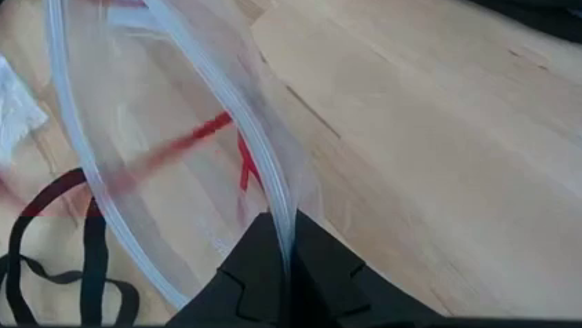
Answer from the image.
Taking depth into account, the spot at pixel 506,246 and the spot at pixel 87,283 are 236 mm apart.
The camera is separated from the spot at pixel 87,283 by 273 mm.
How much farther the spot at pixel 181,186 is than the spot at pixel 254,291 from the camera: 222 mm.
